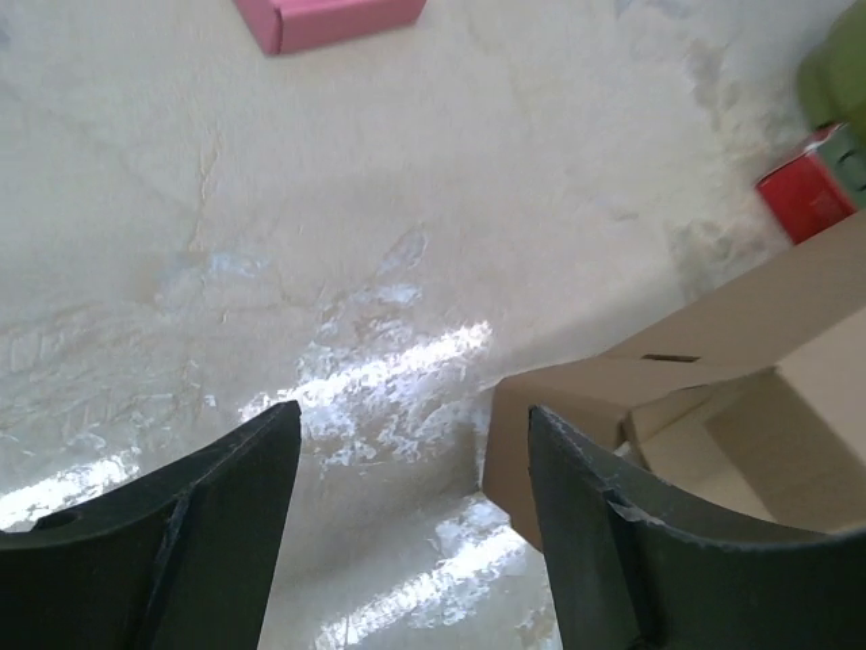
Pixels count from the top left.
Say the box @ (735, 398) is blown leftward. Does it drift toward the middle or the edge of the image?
The middle
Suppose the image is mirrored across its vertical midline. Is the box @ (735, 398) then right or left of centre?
Left
